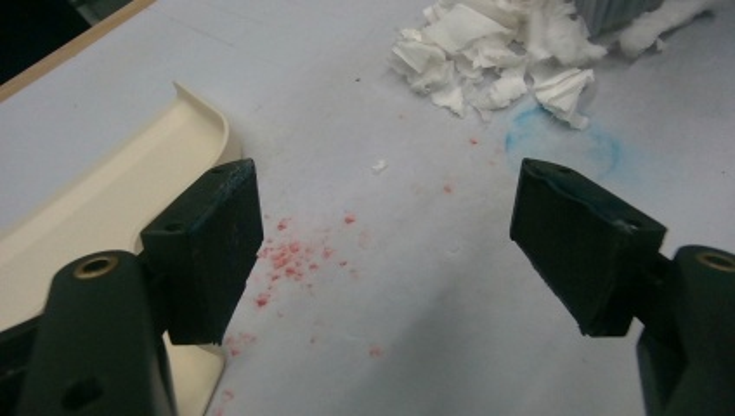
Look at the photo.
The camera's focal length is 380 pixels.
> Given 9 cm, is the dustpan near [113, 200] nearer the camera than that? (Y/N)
N
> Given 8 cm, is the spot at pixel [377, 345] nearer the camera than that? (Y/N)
N
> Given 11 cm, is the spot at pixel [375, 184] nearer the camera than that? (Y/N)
N
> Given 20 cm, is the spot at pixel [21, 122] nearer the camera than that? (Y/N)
N
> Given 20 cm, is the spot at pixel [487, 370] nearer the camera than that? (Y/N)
Y
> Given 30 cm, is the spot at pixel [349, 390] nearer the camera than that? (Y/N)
Y
